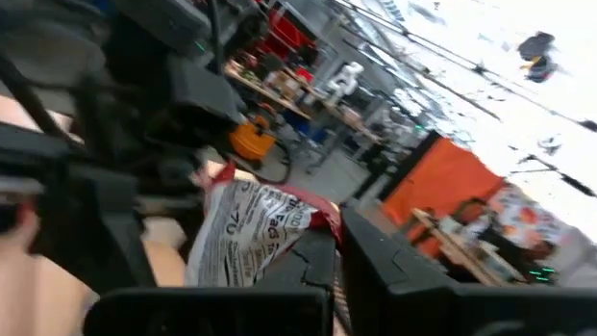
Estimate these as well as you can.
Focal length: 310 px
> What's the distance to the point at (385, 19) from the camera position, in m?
5.06
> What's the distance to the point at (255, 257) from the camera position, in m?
0.11
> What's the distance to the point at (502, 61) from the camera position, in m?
4.18
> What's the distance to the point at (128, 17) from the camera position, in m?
0.20
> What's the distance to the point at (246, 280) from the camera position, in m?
0.11
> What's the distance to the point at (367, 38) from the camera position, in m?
5.21
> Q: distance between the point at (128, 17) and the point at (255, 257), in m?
0.19
